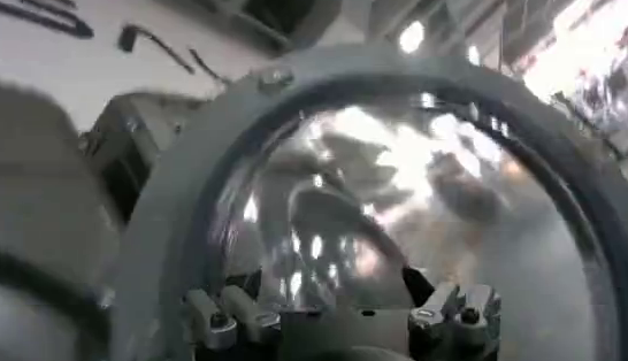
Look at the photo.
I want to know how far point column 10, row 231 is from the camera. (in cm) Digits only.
31.7

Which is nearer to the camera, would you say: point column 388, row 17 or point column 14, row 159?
point column 14, row 159

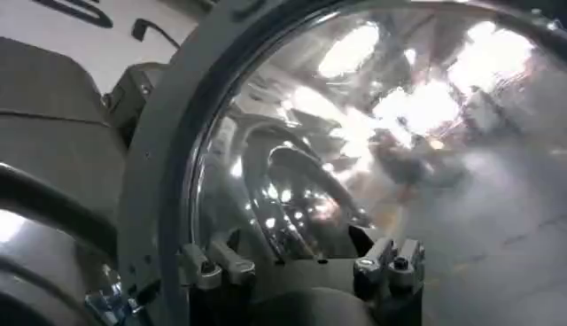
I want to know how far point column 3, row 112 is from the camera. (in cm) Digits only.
31.1

